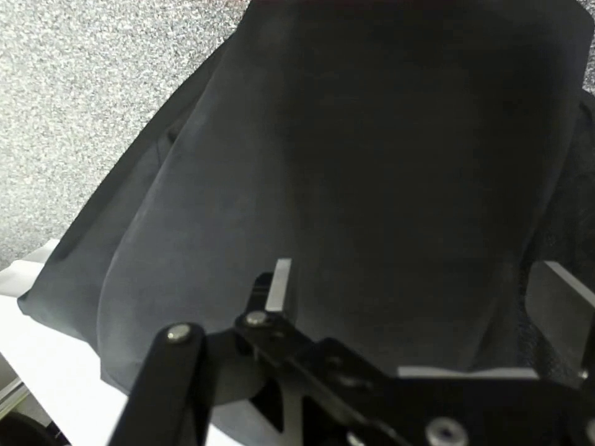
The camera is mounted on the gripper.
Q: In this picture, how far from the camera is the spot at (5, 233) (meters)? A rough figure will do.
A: 1.9
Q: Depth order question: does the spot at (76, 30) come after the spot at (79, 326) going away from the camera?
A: Yes
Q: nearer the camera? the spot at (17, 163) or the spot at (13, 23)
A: spot at (13, 23)
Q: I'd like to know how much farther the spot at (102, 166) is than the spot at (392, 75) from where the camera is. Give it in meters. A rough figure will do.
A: 1.1
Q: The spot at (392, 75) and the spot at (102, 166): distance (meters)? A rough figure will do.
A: 1.3
